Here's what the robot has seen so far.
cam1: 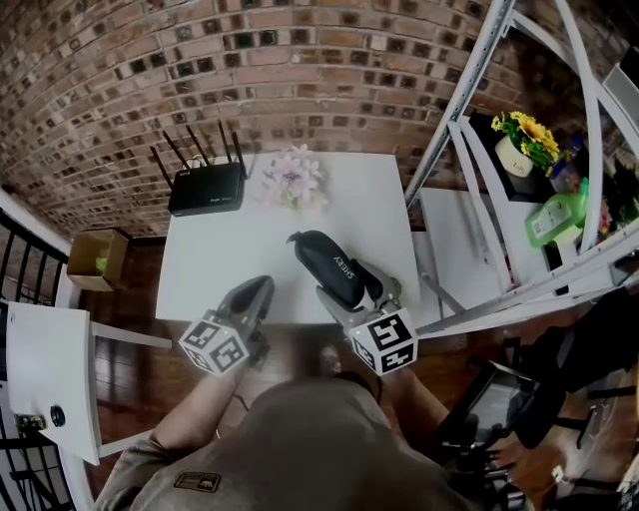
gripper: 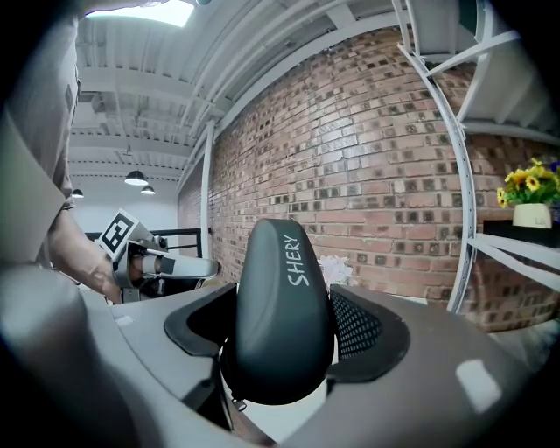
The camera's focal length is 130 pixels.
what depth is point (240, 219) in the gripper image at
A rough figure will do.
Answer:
The distance from the camera to point (240, 219) in the gripper image is 48 inches.
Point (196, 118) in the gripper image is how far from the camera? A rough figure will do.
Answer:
Point (196, 118) in the gripper image has a depth from the camera of 58 inches.
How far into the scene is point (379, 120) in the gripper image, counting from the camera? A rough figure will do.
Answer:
Along the camera's viewing axis, point (379, 120) in the gripper image is 17 inches out.
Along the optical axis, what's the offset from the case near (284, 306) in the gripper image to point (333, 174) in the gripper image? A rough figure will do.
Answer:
With the case near (284, 306) in the gripper image set to zero depth, point (333, 174) in the gripper image sits at 21 inches.
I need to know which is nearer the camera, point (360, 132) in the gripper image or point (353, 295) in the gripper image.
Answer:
When point (360, 132) in the gripper image and point (353, 295) in the gripper image are compared by distance to the camera, the closer is point (353, 295) in the gripper image.
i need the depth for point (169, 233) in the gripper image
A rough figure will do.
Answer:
Seen from the camera, point (169, 233) in the gripper image lies at a depth of 53 inches.
